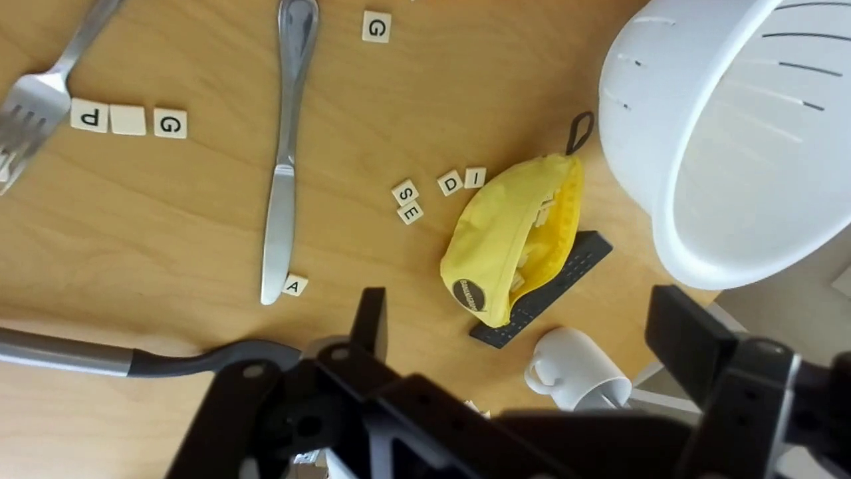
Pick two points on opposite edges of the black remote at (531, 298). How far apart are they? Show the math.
Actual size ≈ 17.7 cm
Edges: (483, 342), (601, 235)
Size in pixels = √((601 - 483)² + (342 - 235)²) = 159 px
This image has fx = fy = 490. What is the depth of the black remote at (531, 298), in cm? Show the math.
Distance = focal length × actual size / size in pixels = 490 × 17.7 / 159 = 54.5 cm
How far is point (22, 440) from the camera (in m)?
0.418
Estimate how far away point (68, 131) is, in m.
0.305
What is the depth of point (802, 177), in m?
0.416
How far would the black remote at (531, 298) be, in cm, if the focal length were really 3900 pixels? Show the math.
Distance = focal length × actual size / size in pixels = 3900 × 17.7 / 159 = 434.2 cm
